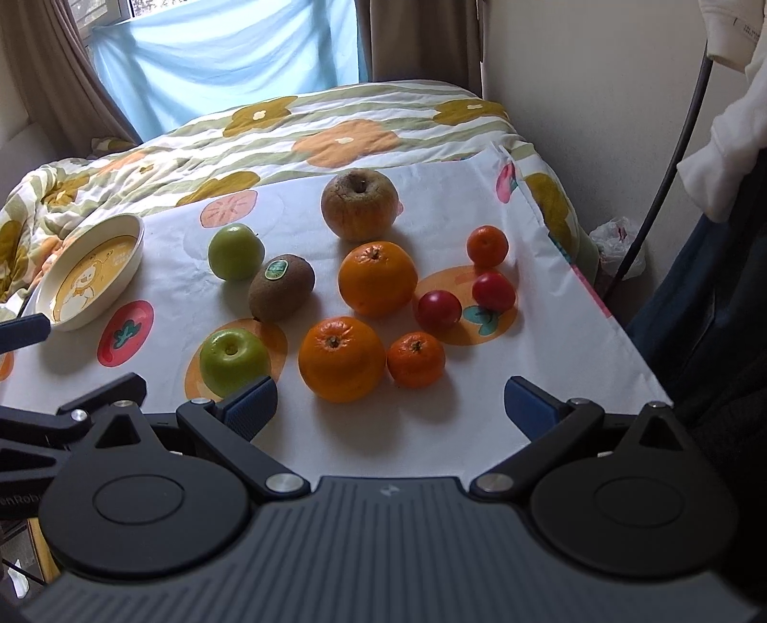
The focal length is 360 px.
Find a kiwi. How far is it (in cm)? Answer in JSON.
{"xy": [282, 286], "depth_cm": 27.5}
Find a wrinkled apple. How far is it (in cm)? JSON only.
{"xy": [360, 204], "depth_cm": 30.7}
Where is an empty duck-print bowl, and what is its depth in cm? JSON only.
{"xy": [91, 278], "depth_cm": 35.2}
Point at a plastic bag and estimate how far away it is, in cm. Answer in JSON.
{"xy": [616, 245], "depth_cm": 69.8}
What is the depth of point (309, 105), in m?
1.100
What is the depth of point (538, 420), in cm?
10.2
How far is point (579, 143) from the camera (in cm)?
83.3
